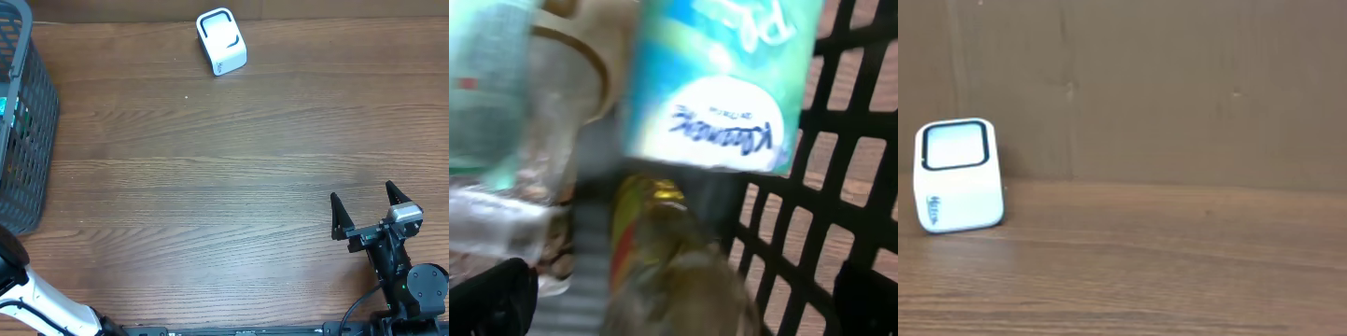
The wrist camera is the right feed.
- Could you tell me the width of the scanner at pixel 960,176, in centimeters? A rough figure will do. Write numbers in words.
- nine centimetres
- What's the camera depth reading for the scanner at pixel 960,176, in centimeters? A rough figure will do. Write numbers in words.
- fifty-three centimetres
